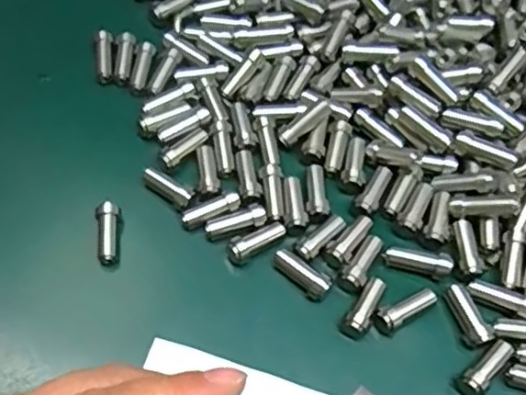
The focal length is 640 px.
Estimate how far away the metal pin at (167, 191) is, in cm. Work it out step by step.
Edge pixels: (143, 171), (189, 204)
Physical span ≈ 2.6 cm
Span in the image = √((189 - 143)² + (204 - 171)²) = 57 px
Depth = focal length · physical span / span in the image = 640 · 2.6 / 57 = 29.2 cm
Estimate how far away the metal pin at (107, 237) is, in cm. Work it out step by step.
Edge pixels: (107, 200), (107, 266)
Physical span ≈ 2.9 cm
Span in the image = 266 - 200 = 66 px
Depth = focal length · physical span / span in the image = 640 · 2.9 / 66 = 28.1 cm
